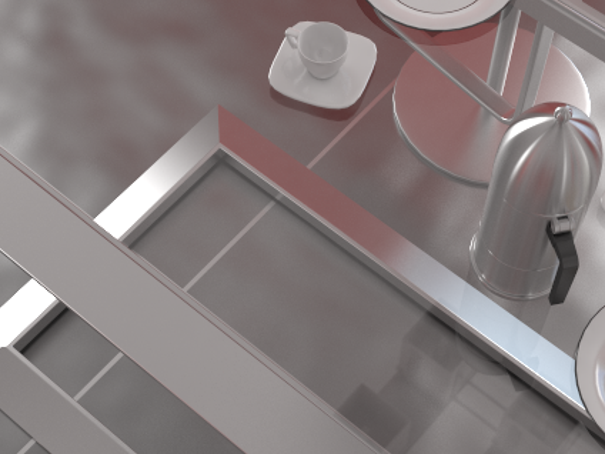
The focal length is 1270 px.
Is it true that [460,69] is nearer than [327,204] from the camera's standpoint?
No

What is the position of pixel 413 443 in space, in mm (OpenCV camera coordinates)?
(117, 229, 1329)

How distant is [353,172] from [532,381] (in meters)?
0.33

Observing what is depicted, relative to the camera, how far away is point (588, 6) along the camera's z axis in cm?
88

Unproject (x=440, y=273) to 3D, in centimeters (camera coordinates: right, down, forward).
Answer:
(16, 5, 143)

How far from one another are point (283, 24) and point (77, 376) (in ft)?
3.56

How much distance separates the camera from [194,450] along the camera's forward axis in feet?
7.79

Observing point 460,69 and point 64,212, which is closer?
point 64,212

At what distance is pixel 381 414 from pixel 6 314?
1336 millimetres

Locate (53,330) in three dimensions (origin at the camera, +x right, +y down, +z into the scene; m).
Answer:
(-0.50, 0.21, 2.50)

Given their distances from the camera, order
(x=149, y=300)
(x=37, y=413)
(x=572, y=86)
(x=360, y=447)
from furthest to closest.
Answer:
(x=37, y=413) → (x=572, y=86) → (x=149, y=300) → (x=360, y=447)

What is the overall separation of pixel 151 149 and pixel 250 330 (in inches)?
10.6

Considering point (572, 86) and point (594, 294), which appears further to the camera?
point (572, 86)

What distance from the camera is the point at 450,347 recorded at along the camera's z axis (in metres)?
1.39

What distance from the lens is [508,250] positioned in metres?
1.34

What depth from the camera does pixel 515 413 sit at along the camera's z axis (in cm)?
135

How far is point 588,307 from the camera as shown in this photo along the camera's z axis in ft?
4.63

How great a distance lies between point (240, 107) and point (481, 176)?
11.9 inches

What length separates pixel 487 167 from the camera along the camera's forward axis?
4.93ft

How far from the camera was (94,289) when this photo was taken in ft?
4.67

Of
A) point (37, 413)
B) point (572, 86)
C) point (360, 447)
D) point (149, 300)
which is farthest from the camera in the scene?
point (37, 413)

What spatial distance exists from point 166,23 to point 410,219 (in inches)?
16.3

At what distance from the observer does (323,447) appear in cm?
133
